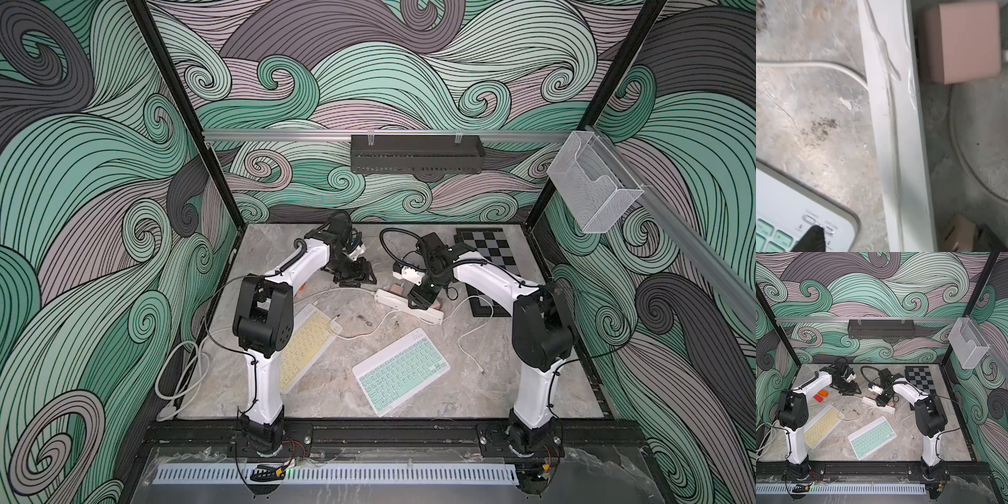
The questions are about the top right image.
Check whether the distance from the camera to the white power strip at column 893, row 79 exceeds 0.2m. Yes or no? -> no
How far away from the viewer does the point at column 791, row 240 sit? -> It's about 20.1cm away.
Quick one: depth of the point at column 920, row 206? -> Maybe 13.7cm.
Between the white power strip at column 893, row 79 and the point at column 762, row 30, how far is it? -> About 10.9cm, straight-line.
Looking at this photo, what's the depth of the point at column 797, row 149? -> The camera is 18.5cm from the point at column 797, row 149.
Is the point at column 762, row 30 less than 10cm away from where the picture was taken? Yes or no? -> no
